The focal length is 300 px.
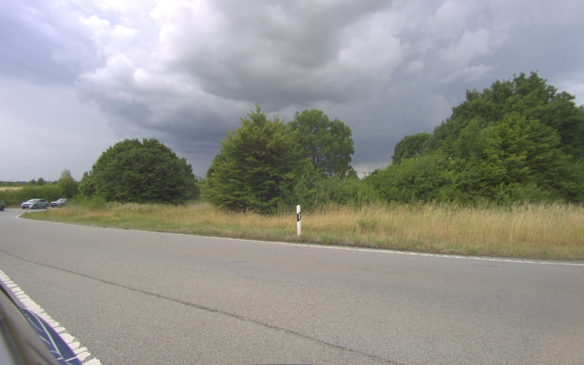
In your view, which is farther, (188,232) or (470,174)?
(470,174)

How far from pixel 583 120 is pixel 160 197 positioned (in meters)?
34.9

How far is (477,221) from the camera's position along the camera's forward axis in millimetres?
11027

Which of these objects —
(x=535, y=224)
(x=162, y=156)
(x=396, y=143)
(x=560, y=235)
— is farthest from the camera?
(x=396, y=143)

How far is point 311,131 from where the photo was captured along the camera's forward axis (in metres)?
24.8

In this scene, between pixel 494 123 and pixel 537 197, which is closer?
pixel 537 197

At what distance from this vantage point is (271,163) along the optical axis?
21.2 metres

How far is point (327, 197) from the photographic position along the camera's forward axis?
17.5 meters

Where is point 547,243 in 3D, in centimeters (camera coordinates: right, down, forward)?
(721, 168, 840)

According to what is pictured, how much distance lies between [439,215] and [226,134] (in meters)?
12.2

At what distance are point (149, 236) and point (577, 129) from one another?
26.6m

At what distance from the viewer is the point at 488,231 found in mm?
9175

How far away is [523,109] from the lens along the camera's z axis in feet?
69.4

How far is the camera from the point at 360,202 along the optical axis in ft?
53.5

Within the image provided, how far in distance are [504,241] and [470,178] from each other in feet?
37.2

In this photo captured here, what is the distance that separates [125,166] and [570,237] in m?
33.0

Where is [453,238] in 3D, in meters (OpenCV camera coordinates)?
(5.10, 1.71, 9.33)

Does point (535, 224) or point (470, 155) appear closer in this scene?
point (535, 224)

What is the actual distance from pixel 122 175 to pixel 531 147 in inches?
1298

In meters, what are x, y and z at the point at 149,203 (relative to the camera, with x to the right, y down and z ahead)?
(-13.45, 2.06, 29.61)

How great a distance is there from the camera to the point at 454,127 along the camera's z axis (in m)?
25.1

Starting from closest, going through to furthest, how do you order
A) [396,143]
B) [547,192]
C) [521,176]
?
[547,192], [521,176], [396,143]

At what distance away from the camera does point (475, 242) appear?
8831 millimetres
